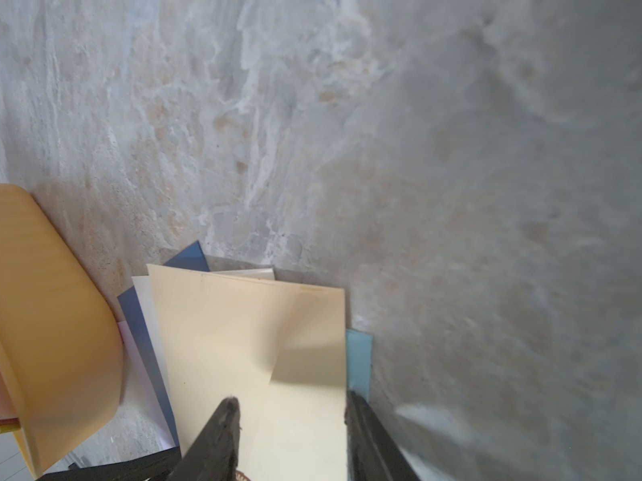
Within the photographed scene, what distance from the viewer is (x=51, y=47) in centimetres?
15.6

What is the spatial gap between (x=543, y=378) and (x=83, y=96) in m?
0.24

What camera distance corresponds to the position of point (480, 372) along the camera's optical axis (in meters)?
0.07

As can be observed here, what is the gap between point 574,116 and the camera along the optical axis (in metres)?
0.06

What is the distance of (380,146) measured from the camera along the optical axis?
77mm

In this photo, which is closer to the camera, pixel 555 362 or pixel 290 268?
pixel 555 362

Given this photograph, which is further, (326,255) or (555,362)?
(326,255)

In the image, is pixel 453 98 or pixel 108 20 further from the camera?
pixel 108 20

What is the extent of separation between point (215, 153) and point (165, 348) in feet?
0.42

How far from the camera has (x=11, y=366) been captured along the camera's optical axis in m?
0.14

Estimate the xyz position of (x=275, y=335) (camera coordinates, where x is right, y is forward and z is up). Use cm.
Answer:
(-1.9, 10.8, -3.7)

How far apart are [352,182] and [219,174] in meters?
0.06

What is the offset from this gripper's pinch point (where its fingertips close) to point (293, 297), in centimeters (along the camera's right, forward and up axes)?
(0.0, 0.8, 3.5)

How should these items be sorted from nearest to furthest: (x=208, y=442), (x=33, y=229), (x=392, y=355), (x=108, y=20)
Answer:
1. (x=208, y=442)
2. (x=392, y=355)
3. (x=108, y=20)
4. (x=33, y=229)

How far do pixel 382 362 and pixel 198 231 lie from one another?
94mm

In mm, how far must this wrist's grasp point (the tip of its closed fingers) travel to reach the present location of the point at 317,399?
15

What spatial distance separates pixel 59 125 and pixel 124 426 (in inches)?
10.20

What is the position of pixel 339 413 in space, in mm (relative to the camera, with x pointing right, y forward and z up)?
(6, 101, -61)

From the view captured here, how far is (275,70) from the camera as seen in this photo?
8.7 centimetres

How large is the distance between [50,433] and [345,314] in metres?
0.23

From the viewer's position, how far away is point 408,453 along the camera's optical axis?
90 mm

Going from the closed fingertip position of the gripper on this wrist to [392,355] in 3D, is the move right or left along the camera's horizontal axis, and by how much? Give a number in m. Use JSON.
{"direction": "right", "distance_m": 0.032}

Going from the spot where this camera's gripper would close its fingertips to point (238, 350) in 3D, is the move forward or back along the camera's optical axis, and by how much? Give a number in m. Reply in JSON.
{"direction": "forward", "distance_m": 0.030}

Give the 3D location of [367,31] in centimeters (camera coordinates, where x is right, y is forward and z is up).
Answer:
(1.1, 7.3, 5.0)

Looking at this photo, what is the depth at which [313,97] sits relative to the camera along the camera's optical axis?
0.272 feet

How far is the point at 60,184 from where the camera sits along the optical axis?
0.645ft

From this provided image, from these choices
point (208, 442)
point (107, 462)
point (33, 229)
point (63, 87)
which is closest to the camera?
point (208, 442)
